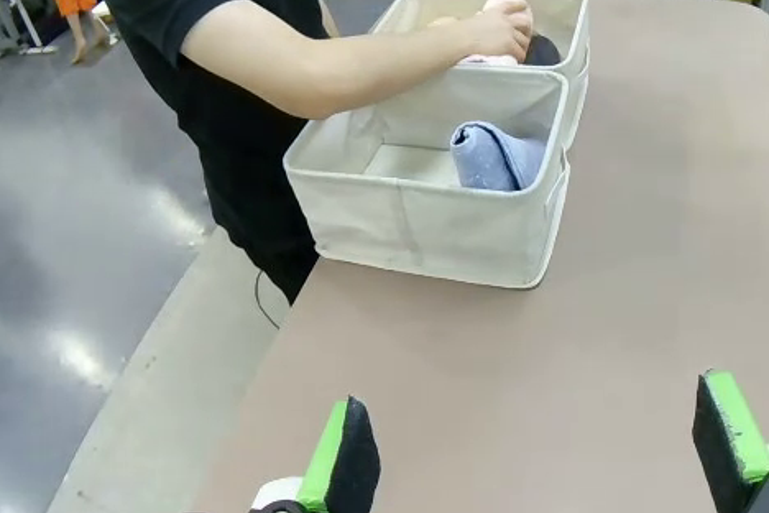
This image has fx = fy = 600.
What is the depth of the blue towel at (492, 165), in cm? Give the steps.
Real size ≈ 5.9 cm
Edge pixels: (487, 189), (502, 130)
Apparent size = sqrt((502 - 487)^2 + (189 - 130)^2) = 61 px
Distance = focal length * real size / apparent size = 600 * 5.9 / 61 = 58.0 cm
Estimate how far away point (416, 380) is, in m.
0.58
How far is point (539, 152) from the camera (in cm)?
69.0
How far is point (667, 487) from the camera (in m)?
0.48
